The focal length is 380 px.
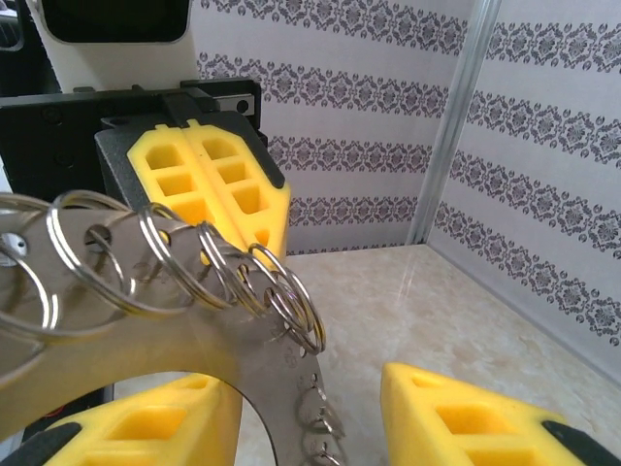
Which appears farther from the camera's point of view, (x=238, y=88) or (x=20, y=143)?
(x=238, y=88)

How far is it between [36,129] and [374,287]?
67.8 cm

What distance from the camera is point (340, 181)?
0.868 metres

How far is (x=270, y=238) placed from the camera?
0.114 meters

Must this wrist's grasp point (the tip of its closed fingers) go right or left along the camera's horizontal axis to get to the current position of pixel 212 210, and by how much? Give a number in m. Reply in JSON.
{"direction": "left", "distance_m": 0.029}

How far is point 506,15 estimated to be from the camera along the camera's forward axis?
77.3cm

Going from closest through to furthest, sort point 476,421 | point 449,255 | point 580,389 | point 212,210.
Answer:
point 476,421, point 212,210, point 580,389, point 449,255

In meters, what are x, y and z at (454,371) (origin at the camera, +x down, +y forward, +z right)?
(0.202, 0.573, 0.217)

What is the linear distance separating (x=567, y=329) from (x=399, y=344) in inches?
13.23

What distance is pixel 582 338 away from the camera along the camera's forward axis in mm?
669

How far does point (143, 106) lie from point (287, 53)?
62.5 centimetres

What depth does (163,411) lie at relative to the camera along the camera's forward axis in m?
0.070

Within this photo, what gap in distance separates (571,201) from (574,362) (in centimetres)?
28.0

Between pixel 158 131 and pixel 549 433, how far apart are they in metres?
0.127

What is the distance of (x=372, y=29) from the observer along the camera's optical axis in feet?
2.407

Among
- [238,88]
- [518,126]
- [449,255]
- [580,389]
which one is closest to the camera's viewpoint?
[238,88]

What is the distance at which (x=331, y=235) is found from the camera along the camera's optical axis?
92.7 cm

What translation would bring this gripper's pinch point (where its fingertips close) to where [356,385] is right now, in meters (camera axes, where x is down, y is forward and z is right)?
(0.168, 0.427, 0.062)

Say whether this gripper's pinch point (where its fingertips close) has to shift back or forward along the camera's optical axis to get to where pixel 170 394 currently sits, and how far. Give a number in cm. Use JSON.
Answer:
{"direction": "back", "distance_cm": 1.9}

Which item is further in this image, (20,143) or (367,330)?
(367,330)

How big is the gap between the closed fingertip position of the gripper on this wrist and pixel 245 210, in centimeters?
5.8

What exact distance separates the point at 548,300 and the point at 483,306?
0.390 ft

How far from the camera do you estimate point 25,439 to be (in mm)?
384

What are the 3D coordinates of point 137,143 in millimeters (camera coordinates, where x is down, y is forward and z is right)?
(-29, 119, -54)

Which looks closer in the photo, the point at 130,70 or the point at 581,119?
the point at 130,70

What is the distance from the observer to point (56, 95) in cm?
12.6

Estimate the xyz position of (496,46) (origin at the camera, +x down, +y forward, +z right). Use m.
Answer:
(-0.403, 0.798, 0.392)
